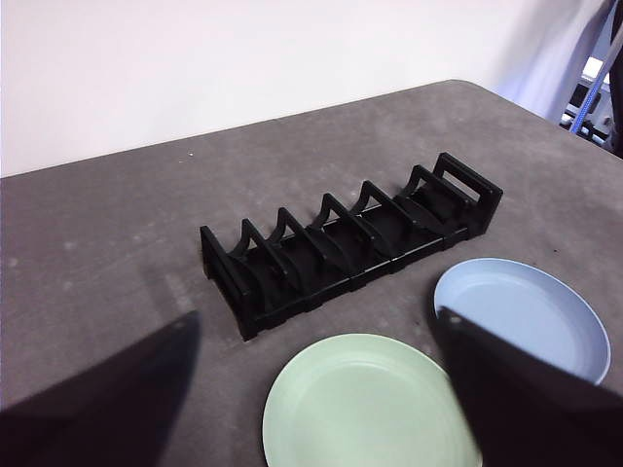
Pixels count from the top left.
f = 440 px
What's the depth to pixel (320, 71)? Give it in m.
0.870m.
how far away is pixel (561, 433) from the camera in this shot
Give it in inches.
3.1in.
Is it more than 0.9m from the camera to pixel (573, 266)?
No.
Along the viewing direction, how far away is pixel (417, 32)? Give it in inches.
37.6in.
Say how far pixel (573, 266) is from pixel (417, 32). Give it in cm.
59.9cm.
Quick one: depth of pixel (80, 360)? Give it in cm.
45.0cm.
